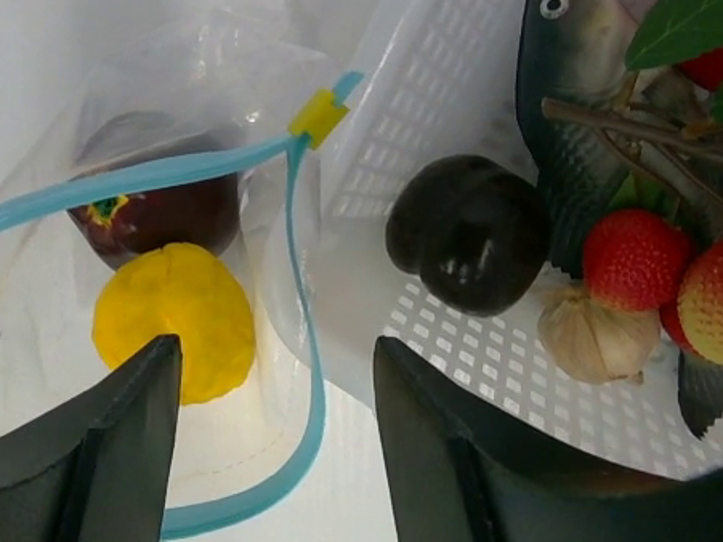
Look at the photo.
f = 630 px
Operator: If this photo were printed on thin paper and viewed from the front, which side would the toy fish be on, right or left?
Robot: Right
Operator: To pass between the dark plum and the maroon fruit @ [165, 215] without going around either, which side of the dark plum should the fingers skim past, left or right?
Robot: Left
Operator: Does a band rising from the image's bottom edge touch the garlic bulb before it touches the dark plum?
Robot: Yes
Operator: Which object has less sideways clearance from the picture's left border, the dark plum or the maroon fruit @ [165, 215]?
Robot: The maroon fruit
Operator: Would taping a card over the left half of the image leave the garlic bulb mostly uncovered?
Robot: Yes
